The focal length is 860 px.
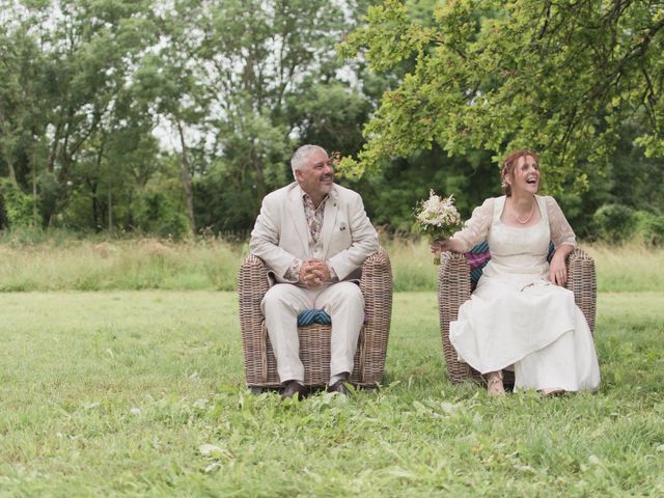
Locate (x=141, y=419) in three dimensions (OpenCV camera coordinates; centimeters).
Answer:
(-92, 82, 413)

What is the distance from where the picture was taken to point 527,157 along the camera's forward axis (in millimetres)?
5273

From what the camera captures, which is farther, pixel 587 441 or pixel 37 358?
pixel 37 358

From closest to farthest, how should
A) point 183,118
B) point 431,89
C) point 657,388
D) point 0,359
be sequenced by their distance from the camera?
point 657,388 < point 0,359 < point 431,89 < point 183,118

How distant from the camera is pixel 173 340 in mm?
7652

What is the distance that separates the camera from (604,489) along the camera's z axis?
3.09m

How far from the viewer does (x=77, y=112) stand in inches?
1248

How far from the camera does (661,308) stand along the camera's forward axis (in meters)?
11.0

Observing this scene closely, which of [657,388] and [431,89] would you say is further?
[431,89]

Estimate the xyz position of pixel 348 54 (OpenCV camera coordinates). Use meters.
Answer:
(0.15, -1.82, 8.00)

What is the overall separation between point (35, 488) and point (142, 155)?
97.6 feet

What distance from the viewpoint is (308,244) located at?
17.4 ft

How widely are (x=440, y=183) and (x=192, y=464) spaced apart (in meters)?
25.4

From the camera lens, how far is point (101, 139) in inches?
1266

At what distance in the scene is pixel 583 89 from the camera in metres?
8.26

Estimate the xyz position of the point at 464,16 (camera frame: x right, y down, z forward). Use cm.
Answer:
(117, -207, 758)

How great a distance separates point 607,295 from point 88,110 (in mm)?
23553

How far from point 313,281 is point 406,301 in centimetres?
699

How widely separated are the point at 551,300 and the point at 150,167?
102 ft

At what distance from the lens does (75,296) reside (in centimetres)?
1235

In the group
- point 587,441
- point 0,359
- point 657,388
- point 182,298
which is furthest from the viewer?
point 182,298

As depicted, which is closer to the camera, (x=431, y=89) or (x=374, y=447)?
(x=374, y=447)

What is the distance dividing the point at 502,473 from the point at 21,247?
50.7 feet
